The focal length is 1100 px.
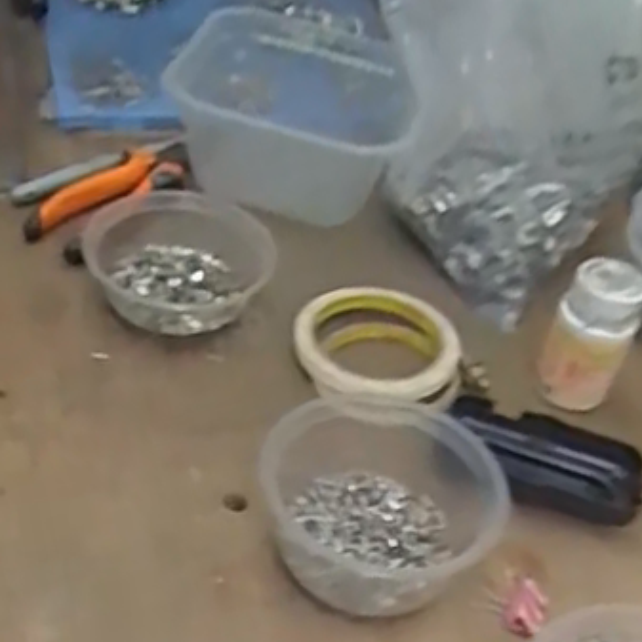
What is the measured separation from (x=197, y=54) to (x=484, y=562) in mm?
418

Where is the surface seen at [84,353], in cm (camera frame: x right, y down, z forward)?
(-13.9, 1.9, 63.7)

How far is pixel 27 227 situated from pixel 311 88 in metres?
0.271

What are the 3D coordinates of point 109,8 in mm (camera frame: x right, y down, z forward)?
(-188, -276, 982)

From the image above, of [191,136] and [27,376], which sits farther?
[191,136]

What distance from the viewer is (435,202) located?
2.434 feet

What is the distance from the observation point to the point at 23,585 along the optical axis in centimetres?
50.9

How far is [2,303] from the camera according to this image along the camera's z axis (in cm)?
65.3

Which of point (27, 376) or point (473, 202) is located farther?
point (473, 202)

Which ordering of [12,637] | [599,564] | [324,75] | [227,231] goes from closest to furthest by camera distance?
[12,637], [599,564], [227,231], [324,75]

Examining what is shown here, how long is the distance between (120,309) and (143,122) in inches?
8.53

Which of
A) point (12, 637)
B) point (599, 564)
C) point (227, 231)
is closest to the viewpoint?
point (12, 637)

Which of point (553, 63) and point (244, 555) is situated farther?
point (553, 63)

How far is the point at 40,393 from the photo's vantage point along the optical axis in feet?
1.977

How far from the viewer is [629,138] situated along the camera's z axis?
2.537 ft

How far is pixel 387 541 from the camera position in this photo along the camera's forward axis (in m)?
0.545

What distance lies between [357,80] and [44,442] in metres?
0.416

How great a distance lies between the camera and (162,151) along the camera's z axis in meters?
0.776

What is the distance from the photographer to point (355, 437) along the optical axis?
0.575 meters

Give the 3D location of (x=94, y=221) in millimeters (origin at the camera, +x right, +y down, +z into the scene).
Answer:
(-146, -64, 701)

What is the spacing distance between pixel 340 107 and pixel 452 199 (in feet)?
0.654

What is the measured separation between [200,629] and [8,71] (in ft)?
1.677

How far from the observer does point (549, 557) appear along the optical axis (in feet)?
1.853
